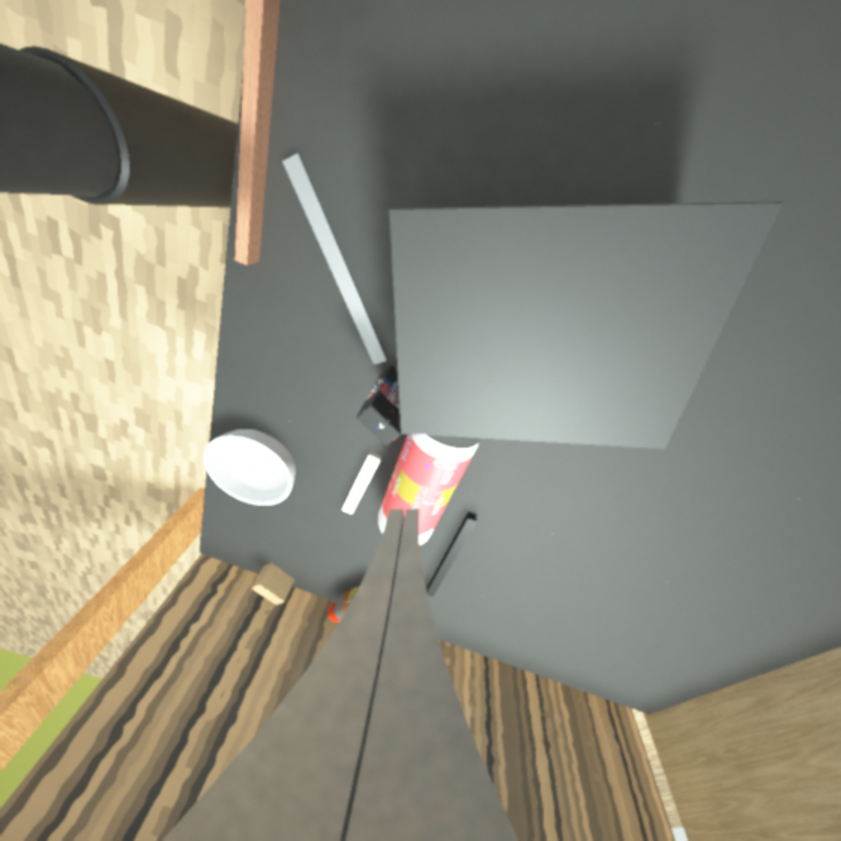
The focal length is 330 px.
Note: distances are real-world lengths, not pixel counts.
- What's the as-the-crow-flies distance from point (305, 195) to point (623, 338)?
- around 25.7 cm
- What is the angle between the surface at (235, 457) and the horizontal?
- around 0 deg
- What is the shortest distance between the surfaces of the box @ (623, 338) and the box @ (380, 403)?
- around 0.7 cm
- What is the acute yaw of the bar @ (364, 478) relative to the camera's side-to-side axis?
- around 65 deg
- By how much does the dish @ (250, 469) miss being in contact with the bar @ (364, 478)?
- around 7.2 cm
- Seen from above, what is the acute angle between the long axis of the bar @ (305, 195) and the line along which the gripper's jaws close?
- around 71 deg
